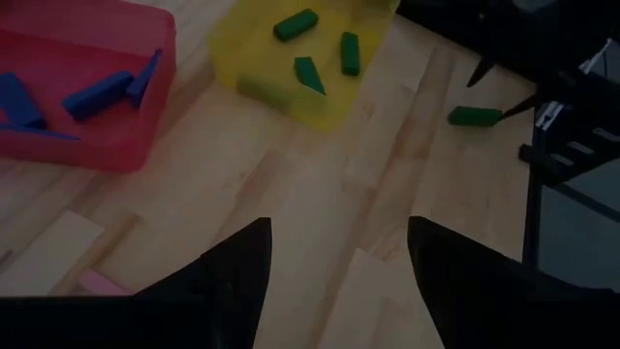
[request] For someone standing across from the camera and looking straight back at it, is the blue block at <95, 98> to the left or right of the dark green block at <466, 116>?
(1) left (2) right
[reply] 2
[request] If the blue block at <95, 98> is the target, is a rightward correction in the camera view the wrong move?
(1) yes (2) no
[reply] 1
